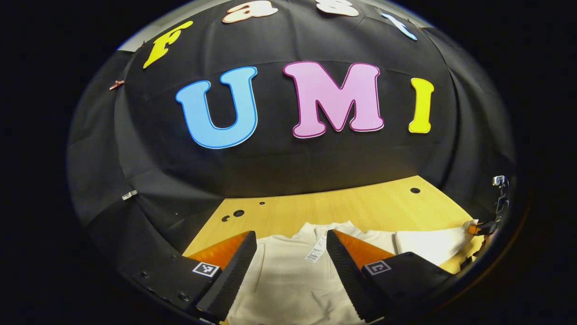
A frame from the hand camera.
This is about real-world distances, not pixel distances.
What is the Euclidean distance between the point at (208, 144) and the point at (310, 111)? Tell me briefly. -> Somewhere around 39.8cm.
I'd like the distance from the camera to the point at (382, 239). Tell me briefly. -> Maybe 32.7cm.
Distance of the point at (208, 144) from the lens? Tell me briefly. -> About 51.5cm.
I need the actual distance from the point at (177, 98) to the point at (403, 103), not the on-screen one. Tell me briefly. -> 89.5cm or so.
The point at (305, 250) — depth? Tell me briefly. -> Roughly 37.3cm from the viewpoint.
depth from camera for the point at (310, 111)
Tell me briefly. -> Around 46.6cm.
camera to the point at (177, 98) distance pls
Tell me briefly. -> I'd estimate 42.6cm.
Compute the depth of the point at (359, 72) in camera coordinates. Tell me briefly. -> Estimated at 38.3cm.
